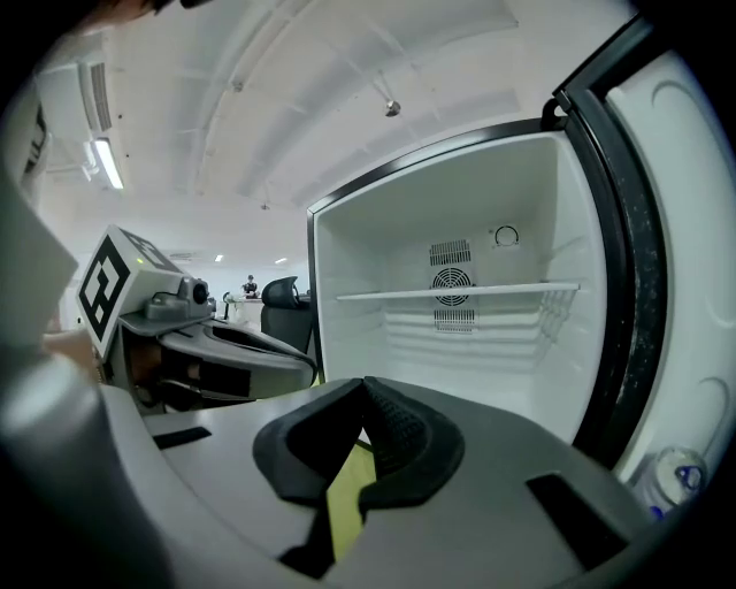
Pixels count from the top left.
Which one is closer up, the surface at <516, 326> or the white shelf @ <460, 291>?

The white shelf @ <460, 291>

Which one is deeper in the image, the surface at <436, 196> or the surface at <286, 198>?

The surface at <286, 198>

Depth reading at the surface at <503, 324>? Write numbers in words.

Eleven inches

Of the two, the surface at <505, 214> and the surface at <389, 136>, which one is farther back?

The surface at <389, 136>

